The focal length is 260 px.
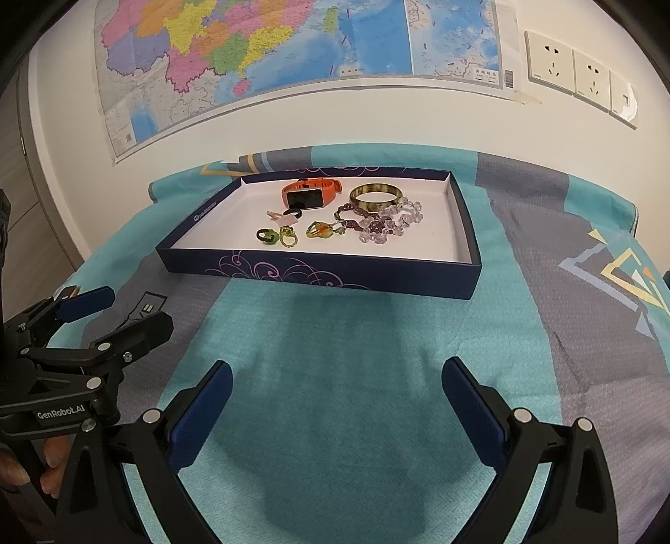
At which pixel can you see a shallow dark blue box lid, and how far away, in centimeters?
(317, 275), 18.9 centimeters

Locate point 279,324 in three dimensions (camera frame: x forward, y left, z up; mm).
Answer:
(173, 38, -36)

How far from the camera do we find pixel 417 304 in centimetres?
17.1

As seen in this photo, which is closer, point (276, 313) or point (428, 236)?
point (276, 313)

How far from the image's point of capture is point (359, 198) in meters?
0.302

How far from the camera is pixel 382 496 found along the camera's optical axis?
3.26 inches

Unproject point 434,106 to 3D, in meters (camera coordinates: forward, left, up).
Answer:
(0.300, -0.143, 0.245)

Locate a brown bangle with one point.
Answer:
(376, 196)

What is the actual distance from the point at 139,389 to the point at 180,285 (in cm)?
11.3

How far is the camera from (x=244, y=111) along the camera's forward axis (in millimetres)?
374

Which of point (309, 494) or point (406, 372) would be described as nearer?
point (309, 494)

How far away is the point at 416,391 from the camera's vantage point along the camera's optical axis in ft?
0.405

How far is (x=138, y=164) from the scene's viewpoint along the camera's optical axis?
1.625 feet

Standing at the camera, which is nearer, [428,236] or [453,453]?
[453,453]

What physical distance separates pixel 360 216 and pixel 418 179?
0.327 ft

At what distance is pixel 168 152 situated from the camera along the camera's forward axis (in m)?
0.457

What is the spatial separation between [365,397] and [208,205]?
0.297 m

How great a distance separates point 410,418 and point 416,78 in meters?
0.400

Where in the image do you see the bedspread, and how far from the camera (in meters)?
[334, 336], 0.160 meters

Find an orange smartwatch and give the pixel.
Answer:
(311,193)

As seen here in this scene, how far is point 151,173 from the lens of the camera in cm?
50.5
